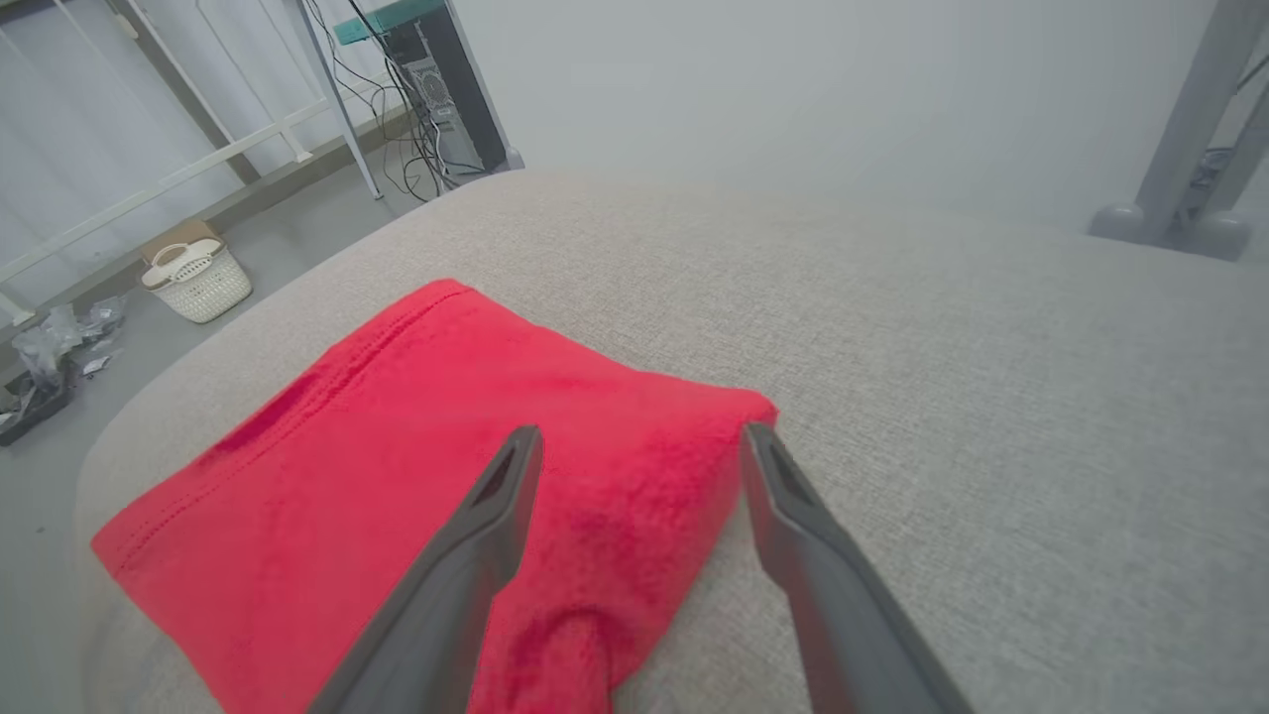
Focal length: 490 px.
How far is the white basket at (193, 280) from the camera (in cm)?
105.2
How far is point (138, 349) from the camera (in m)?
1.131
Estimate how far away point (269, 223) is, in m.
1.497
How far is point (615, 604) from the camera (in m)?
0.125
